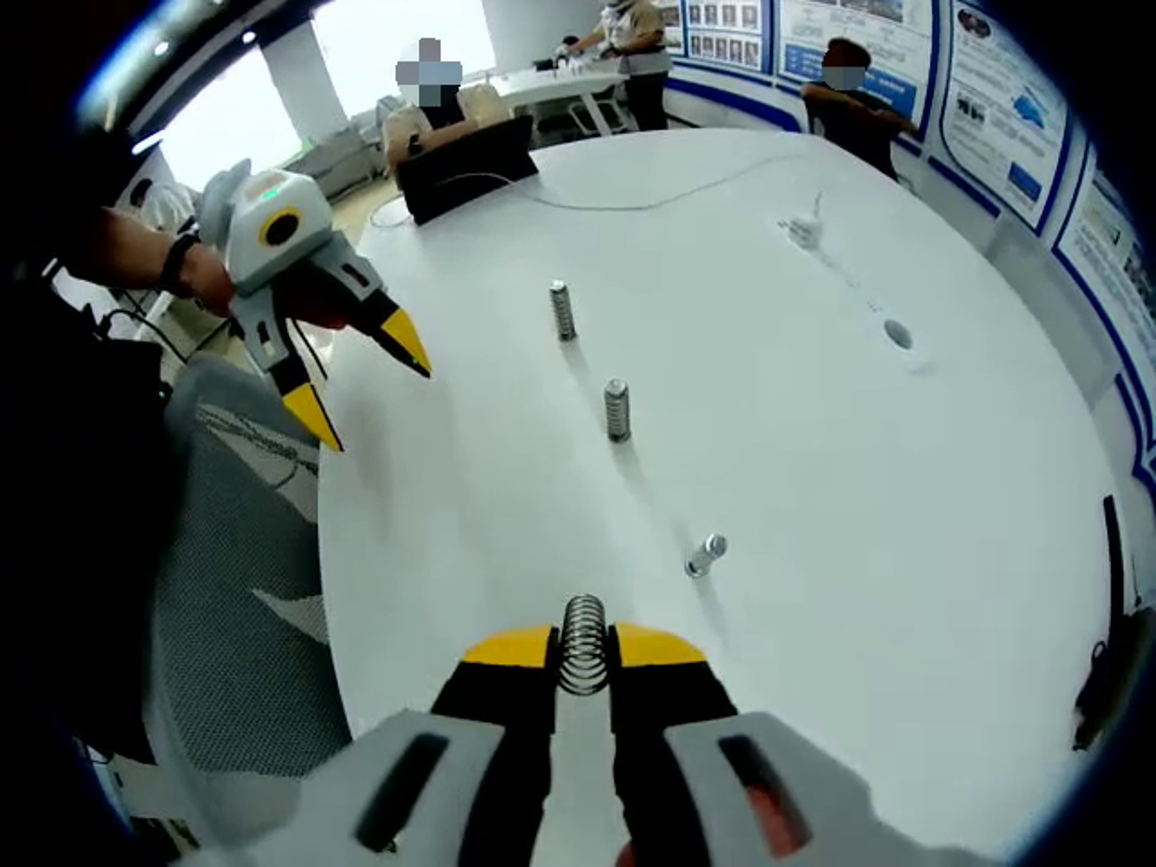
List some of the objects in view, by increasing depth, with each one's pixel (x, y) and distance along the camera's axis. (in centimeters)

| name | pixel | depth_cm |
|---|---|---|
| silver metal bolt | [714, 546] | 17.2 |
| silver metal bolt | [616, 392] | 22.1 |
| silver metal bolt | [560, 298] | 27.8 |
| white power strip | [885, 326] | 29.6 |
| black laptop | [434, 183] | 45.4 |

